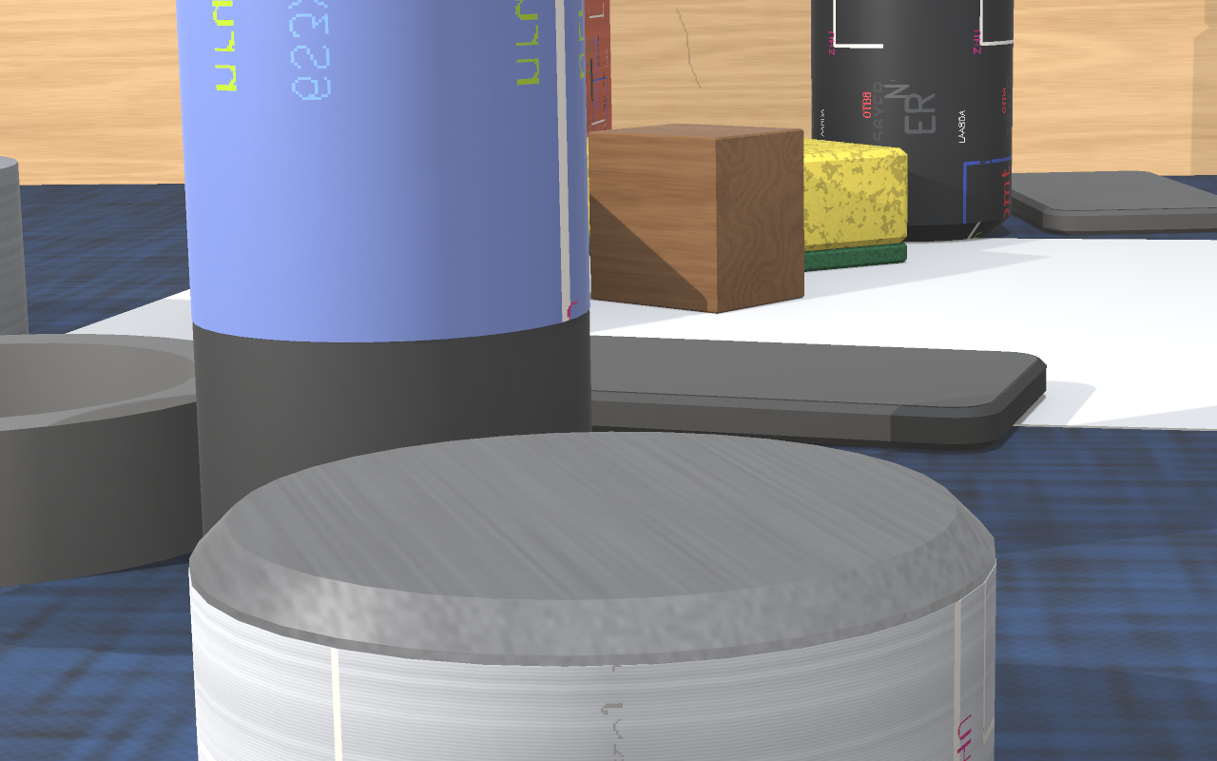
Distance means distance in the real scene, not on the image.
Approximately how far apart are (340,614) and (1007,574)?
0.160 metres

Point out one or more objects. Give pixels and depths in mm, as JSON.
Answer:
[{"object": "block", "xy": [697, 216], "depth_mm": 614}]

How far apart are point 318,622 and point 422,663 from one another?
12 millimetres

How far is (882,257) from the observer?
705 millimetres

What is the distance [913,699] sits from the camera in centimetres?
22.3

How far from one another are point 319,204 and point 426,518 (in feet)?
0.302

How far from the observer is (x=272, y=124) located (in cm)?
32.6

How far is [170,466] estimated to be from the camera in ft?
1.215

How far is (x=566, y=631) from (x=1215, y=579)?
6.56 inches

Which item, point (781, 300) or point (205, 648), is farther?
point (781, 300)

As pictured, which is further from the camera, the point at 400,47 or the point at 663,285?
the point at 663,285

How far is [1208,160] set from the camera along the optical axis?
103.0cm

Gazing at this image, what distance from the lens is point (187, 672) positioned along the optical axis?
1.023 ft

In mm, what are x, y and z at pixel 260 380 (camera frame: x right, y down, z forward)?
(-49, 0, 334)

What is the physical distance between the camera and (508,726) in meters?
0.211

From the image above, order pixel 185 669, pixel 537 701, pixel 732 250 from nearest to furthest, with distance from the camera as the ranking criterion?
pixel 537 701, pixel 185 669, pixel 732 250

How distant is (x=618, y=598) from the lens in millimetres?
213

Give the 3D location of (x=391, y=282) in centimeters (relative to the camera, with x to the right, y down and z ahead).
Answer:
(-3.0, -1.4, 32.7)
